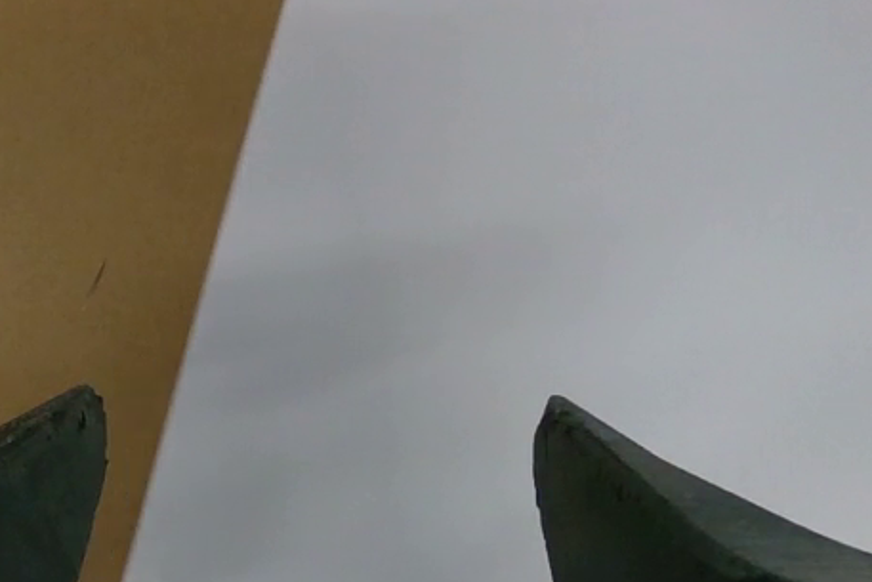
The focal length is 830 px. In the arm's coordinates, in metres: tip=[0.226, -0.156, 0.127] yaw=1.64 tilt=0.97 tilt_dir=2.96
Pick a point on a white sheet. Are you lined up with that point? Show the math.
White sheet: at (701, 134)
Going straight down, the gripper lands at: (210, 377)
Offset right in the image: about 0.187 m
Offset up in the image: about 0.091 m
Image right, in the arm's axes = (cos(yaw), sin(yaw)) = (cos(1.64), sin(1.64)) = (-0.069, 0.998)
Image up, in the arm's axes = (-sin(yaw), cos(yaw)) = (-0.998, -0.069)
Move = offset right * image right + offset up * image up = 0.187 * (-0.069, 0.998) + 0.091 * (-0.998, -0.069) = (-0.104, 0.180) m
New position = tip + move = (0.226, -0.156) + (-0.104, 0.180) = (0.122, 0.024) m
Distance to move = sqrt((-0.104)^2 + 0.180^2) = 0.208 m
Lined up (within 0.02 m)? 0.208 >= 0.02, so no
